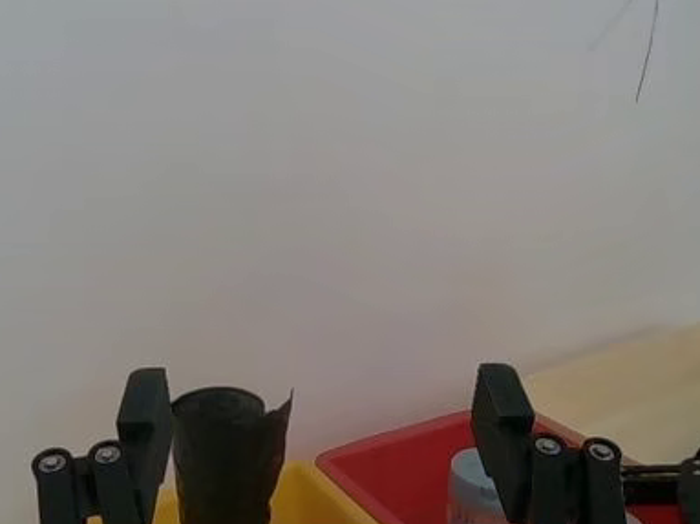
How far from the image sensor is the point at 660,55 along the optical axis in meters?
0.73

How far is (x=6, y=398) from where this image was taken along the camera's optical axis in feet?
1.46

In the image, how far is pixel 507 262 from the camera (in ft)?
2.15

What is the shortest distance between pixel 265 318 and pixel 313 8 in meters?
0.22

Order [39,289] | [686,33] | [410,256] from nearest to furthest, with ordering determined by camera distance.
[39,289] → [410,256] → [686,33]

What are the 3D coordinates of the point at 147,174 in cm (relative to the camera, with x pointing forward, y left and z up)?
(46.2, 13.1, 5.6)

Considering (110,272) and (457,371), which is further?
(457,371)

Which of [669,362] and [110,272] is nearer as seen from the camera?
[110,272]

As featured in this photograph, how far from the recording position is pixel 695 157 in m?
0.80

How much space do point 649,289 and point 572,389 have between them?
0.585 ft

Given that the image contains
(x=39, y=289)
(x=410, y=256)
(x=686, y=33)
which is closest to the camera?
(x=39, y=289)

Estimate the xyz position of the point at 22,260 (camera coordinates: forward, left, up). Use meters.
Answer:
(0.433, 0.201, 0.001)

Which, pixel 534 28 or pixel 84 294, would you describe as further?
pixel 534 28

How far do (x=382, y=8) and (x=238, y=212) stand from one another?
18.4cm

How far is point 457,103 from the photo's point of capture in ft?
1.92

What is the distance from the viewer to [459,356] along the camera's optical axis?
2.096ft

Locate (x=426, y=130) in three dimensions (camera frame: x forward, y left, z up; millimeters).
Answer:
(570, -59, 101)

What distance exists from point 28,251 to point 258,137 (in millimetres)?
167

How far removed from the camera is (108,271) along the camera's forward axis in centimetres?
46.3

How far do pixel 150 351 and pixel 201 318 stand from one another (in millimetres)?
42

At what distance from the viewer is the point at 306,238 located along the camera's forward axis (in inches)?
20.82

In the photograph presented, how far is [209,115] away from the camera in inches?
18.64

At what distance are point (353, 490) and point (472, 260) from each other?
0.791 ft
